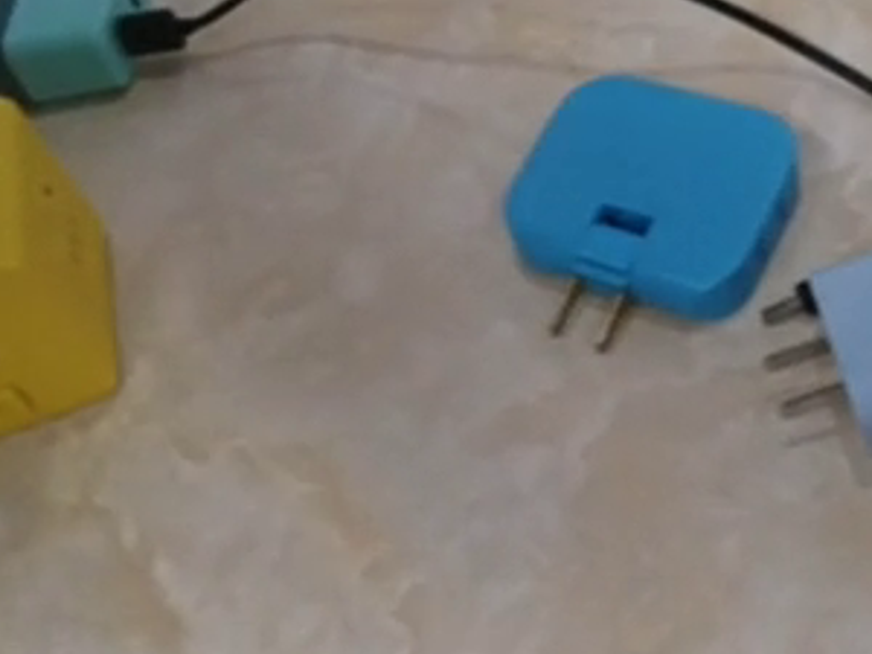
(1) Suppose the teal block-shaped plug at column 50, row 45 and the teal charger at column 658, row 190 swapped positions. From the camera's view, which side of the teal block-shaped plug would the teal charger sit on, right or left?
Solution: Left
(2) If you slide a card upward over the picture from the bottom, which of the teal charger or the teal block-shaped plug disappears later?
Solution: The teal block-shaped plug
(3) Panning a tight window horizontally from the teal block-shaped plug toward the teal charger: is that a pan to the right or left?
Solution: Right
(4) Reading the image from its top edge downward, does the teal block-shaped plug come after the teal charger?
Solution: No
